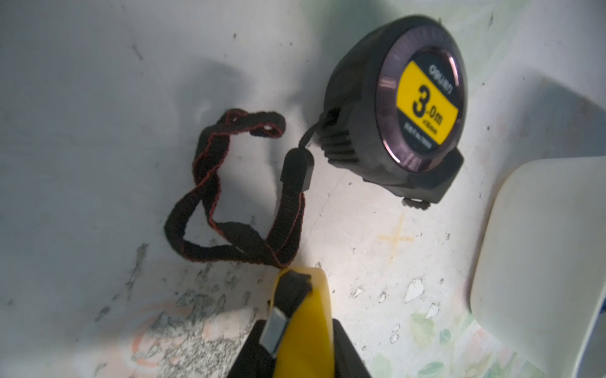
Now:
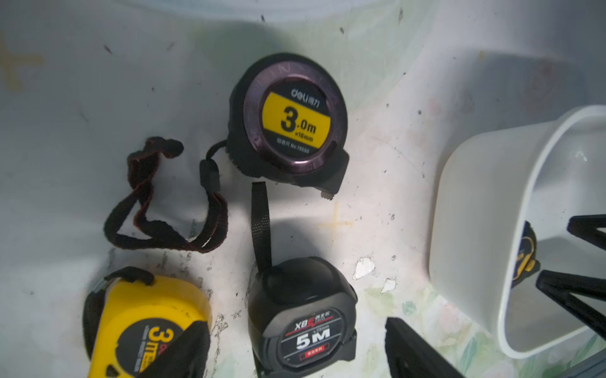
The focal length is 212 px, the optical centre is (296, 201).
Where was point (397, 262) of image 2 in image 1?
[443, 286]
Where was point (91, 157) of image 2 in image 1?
[138, 111]
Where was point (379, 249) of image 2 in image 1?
[431, 270]
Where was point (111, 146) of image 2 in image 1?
[169, 101]
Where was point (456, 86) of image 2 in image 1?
[520, 108]
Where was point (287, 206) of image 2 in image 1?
[356, 212]
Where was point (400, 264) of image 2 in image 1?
[445, 288]
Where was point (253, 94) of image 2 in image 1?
[395, 58]
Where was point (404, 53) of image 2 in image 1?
[487, 61]
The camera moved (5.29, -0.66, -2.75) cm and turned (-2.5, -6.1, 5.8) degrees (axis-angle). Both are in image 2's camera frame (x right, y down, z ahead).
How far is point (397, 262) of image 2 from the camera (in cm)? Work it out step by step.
Match in image 1: (443, 286)
Lens distortion: small, but non-square pixels can throw off triangulation
Depth ≈ 18.6 cm
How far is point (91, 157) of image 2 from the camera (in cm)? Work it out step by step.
Match in image 1: (138, 111)
Lens distortion: small
Without the rotation = (138, 111) rotated by (2.5, 6.1, -5.8) degrees = (160, 121)
Disparity in x = 160 − 91 = 69 px
Pixels from centre = 160 − 296 = -136 px
Depth = (focal length × move right − pixels from centre × move ahead) ÷ disparity = (212 × 5.29 − (-136) × (-2.75)) ÷ 69 = (1121.48 − 374) ÷ 69 = 747.48 ÷ 69 = 10.8 cm
